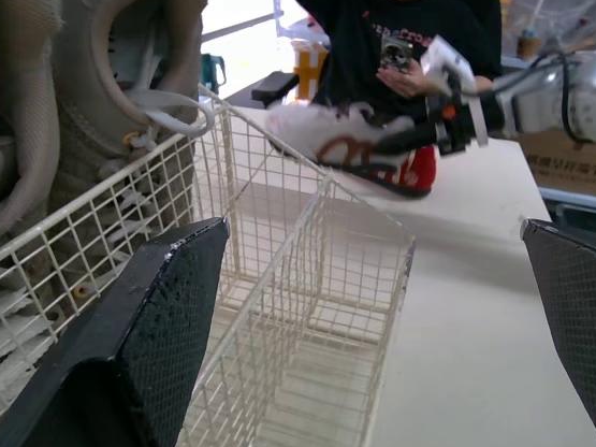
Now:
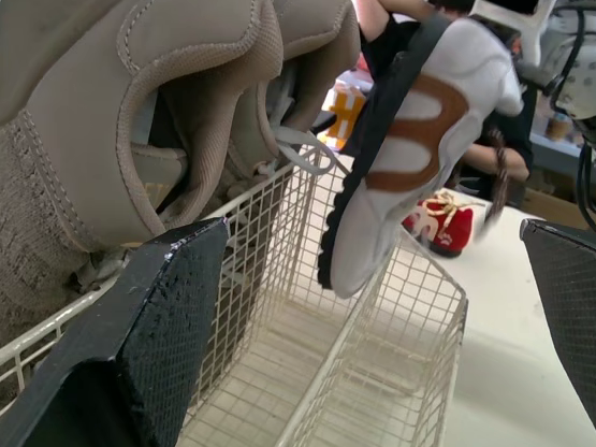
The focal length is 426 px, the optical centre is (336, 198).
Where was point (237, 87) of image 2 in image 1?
[30, 49]
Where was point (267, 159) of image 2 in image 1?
[138, 129]
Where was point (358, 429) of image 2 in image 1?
[321, 390]
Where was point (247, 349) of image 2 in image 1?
hidden
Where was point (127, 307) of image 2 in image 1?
on the gripper
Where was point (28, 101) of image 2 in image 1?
out of view
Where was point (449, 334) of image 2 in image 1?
[397, 281]
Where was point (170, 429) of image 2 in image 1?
on the gripper
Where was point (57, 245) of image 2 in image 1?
out of view
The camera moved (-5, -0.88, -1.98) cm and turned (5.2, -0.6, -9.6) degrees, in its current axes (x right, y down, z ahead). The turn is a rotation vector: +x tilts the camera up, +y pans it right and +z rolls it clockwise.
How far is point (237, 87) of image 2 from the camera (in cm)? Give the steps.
In image 1: (30, 49)
Lens distortion: small
With the camera's turn undone = (30, 49) rotated by (-5.2, 0.6, 9.6) degrees = (71, 46)
Shift in x = 71 - 237 = -166 px
Pixels from centre = 71 - 336 = -265 px
Depth = (focal length * move right - pixels from centre * move ahead) / shift = (426 * (-5) - (-265) * (-1.98)) / (-166) = (-2130 - 524.7) / (-166) = -2654.7 / (-166) = 16.0 cm
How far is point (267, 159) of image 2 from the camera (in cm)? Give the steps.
In image 1: (138, 129)
Lens distortion: small
With the camera's turn undone = (138, 129) rotated by (-5.2, 0.6, 9.6) degrees = (157, 137)
Shift in x = 157 - 267 = -110 px
Pixels from centre = 157 - 336 = -179 px
Depth = (focal length * move right - pixels from centre * move ahead) / shift = (426 * (-5) - (-179) * (-1.98)) / (-110) = (-2130 - 354.42) / (-110) = -2484.42 / (-110) = 22.6 cm
